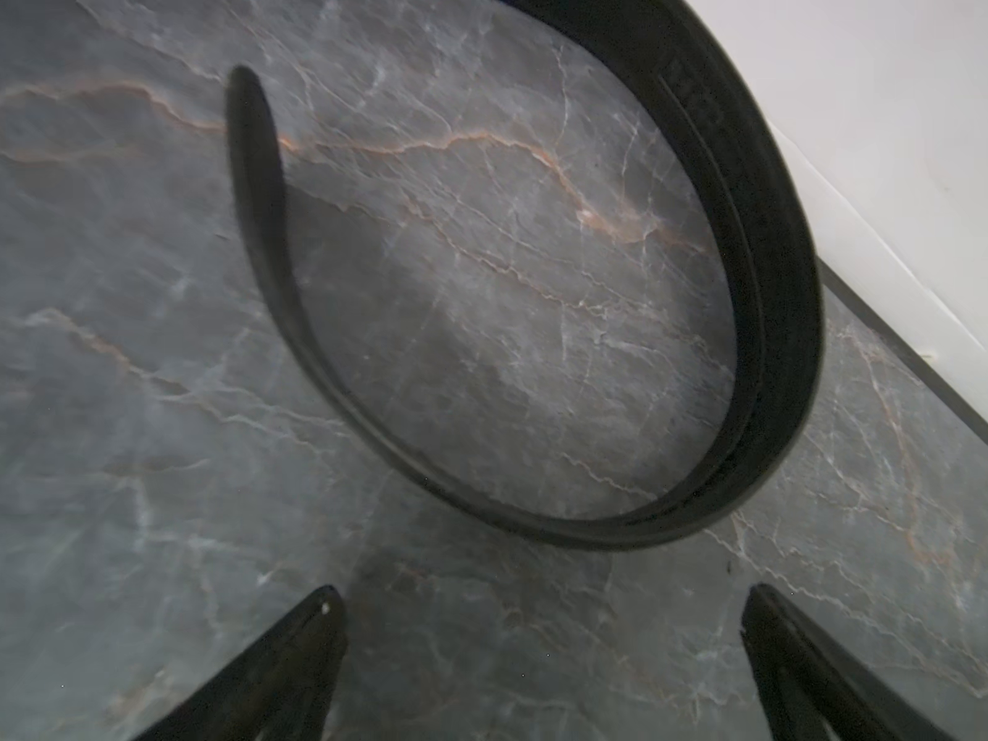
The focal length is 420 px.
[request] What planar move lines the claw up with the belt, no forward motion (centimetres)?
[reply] right by 7.8, up by 6.1
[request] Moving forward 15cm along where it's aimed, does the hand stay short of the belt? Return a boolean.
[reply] false
